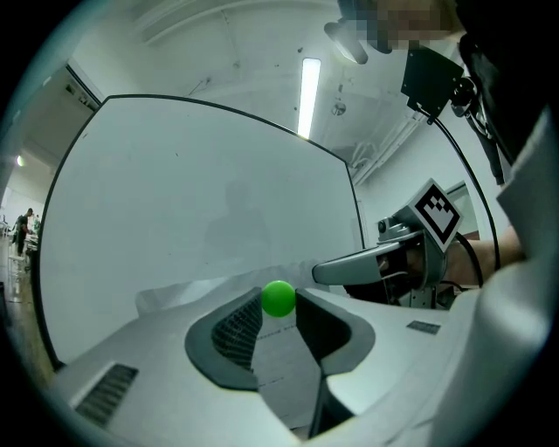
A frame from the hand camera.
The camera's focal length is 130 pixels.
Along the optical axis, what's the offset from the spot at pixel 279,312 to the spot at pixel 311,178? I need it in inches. 15.3 in
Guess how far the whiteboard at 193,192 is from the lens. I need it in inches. 10.8 in
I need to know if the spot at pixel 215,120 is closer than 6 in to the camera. Nope
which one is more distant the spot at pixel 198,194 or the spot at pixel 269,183 The spot at pixel 269,183
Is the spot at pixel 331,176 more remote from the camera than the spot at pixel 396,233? Yep
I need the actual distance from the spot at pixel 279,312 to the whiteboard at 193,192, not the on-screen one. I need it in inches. 12.0 in
